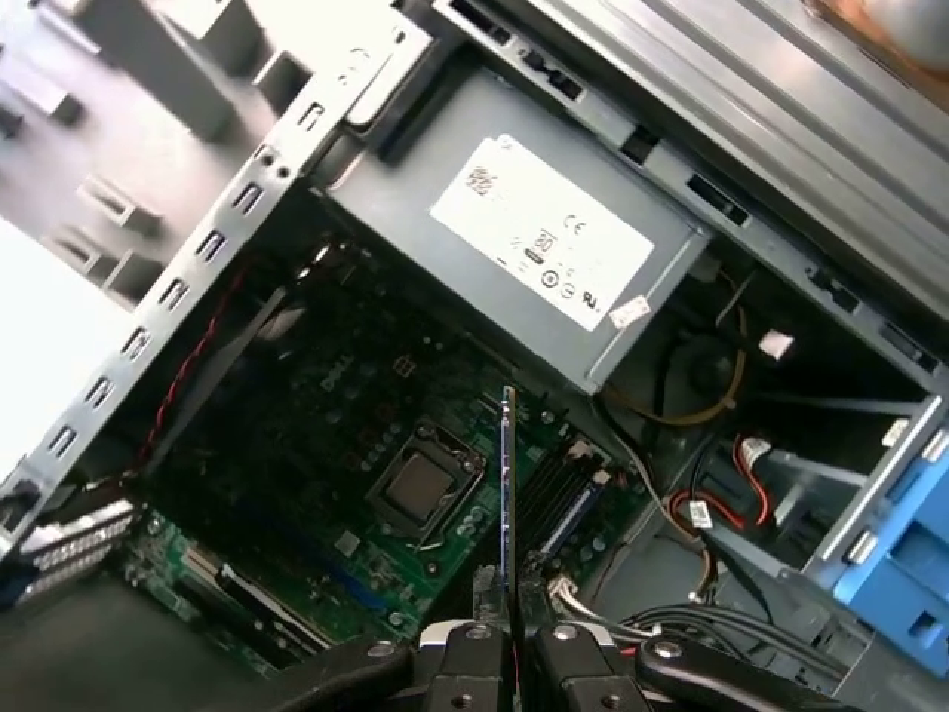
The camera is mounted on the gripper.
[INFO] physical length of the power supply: 11 centimeters
